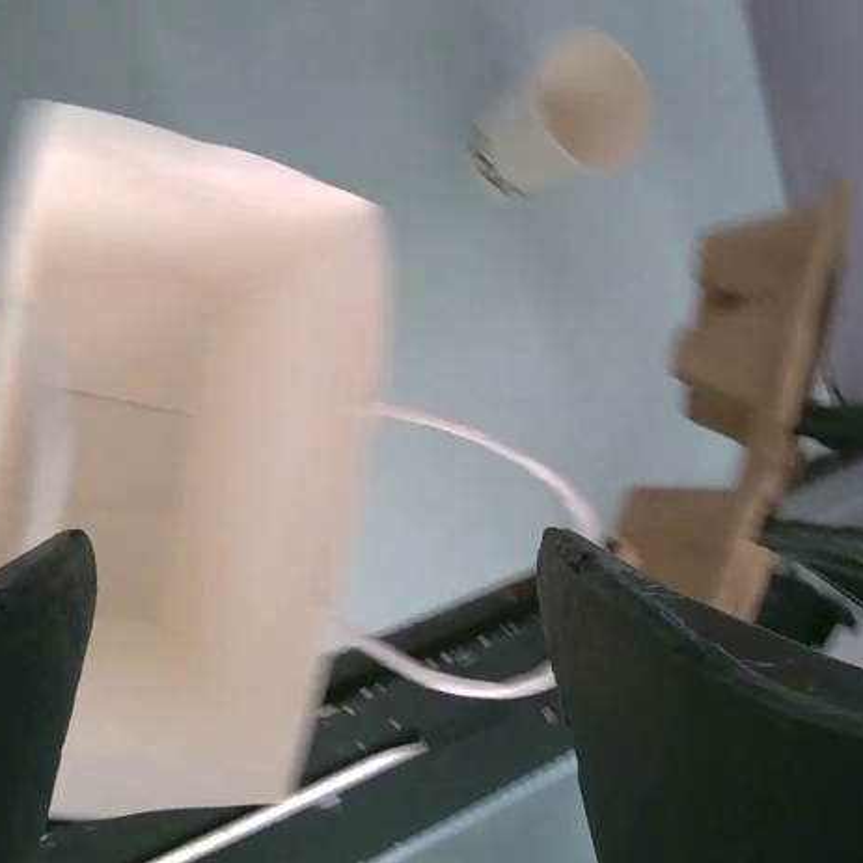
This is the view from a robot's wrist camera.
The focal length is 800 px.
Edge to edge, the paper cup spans 0.077 metres.
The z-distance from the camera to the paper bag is 0.523 metres.
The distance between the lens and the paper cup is 0.545 metres.
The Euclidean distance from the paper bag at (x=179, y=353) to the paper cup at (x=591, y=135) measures 0.317 metres.
